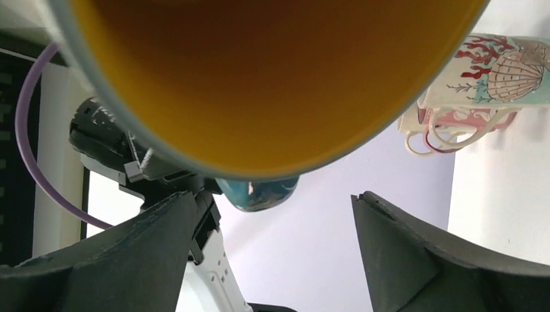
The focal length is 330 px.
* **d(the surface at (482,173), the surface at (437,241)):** 22 inches
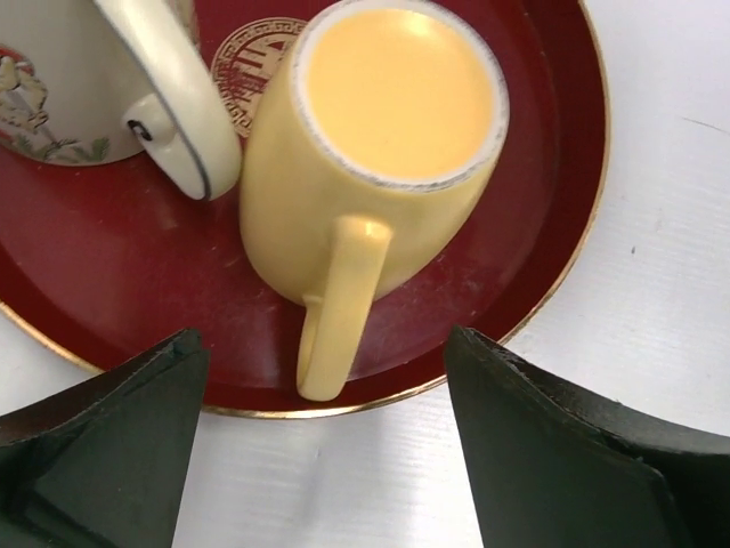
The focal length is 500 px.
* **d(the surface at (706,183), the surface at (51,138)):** 13 inches
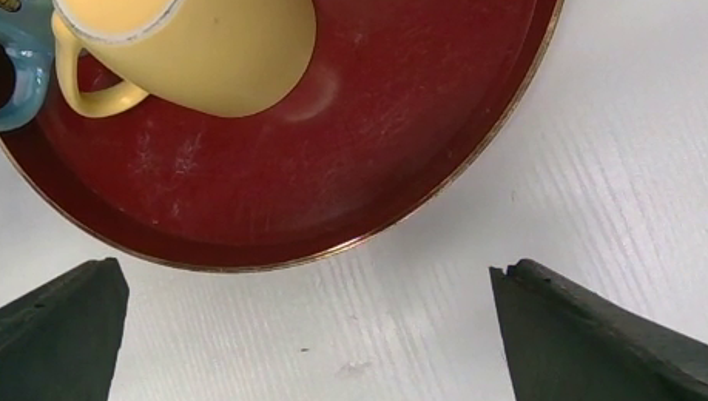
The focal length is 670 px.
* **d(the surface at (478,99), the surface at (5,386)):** 9 inches
